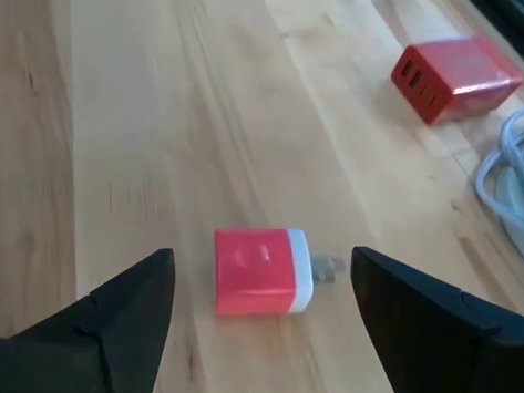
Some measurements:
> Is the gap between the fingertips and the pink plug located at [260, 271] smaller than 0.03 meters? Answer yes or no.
yes
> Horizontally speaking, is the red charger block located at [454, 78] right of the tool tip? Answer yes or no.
yes
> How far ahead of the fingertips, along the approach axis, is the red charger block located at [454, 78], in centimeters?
11.6 centimeters
